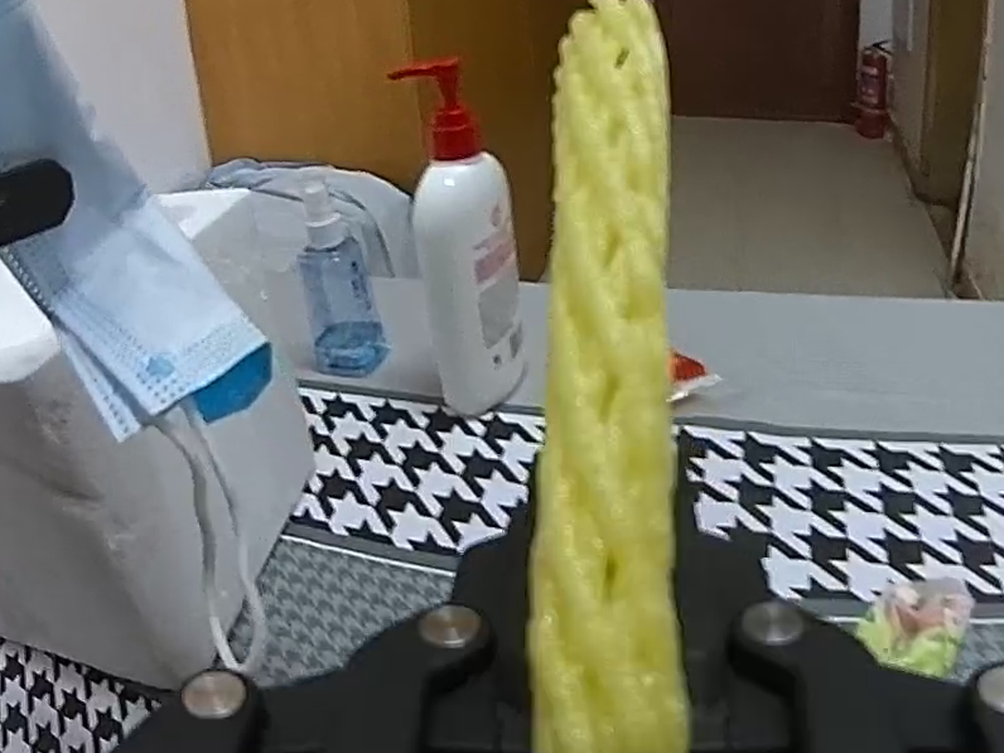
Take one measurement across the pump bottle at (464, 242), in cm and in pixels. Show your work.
Actual size: about 19.9 cm
Opposite edges: (439, 59), (488, 410)
Apparent size = sqrt((488 - 439)^2 + (410 - 59)^2) = 354 px
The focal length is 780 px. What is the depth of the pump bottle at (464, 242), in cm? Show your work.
Distance from the camera = focal length * actual size / apparent size = 780 * 19.9 / 354 = 43.8 cm
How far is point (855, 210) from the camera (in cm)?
271.6
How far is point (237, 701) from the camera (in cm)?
6.3
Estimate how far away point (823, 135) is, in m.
3.561
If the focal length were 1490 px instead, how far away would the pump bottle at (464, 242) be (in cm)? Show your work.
Distance from the camera = focal length * actual size / apparent size = 1490 * 19.9 / 354 = 83.8 cm
